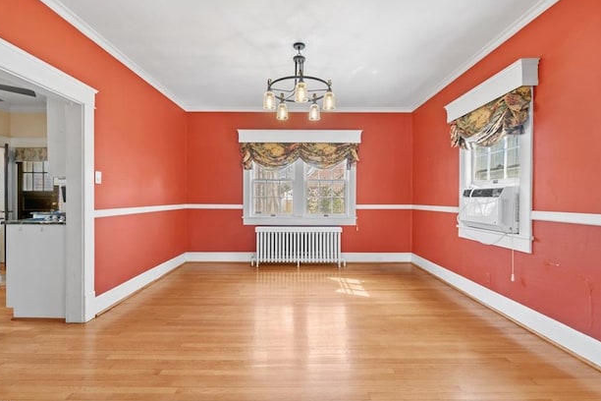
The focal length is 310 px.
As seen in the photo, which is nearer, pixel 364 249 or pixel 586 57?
pixel 586 57

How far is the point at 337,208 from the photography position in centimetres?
563

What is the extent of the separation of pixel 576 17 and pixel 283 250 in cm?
439

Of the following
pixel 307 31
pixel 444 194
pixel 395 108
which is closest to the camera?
pixel 307 31

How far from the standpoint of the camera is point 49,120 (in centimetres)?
305

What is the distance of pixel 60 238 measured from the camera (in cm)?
298

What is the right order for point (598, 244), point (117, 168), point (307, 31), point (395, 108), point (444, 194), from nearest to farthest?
point (598, 244) < point (307, 31) < point (117, 168) < point (444, 194) < point (395, 108)

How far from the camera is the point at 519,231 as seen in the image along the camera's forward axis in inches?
113

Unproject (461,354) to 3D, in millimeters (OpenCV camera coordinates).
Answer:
(1229, 1176, 2381)

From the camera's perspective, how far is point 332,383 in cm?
201

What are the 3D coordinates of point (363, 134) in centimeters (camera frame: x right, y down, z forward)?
(113, -118, 555)

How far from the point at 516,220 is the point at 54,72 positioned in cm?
423

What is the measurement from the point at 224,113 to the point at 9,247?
11.6 ft

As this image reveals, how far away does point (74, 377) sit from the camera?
6.80 feet

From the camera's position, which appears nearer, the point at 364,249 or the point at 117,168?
the point at 117,168

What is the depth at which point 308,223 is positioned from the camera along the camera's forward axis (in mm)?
5535

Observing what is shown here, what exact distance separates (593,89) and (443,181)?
223 cm

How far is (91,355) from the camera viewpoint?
7.75 feet

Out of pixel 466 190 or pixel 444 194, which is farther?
pixel 444 194

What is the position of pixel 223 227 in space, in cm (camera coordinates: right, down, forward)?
(-138, 48, 558)

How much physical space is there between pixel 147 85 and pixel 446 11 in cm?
359

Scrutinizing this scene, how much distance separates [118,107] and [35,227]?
148 centimetres

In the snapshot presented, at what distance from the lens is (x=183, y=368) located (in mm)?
2192
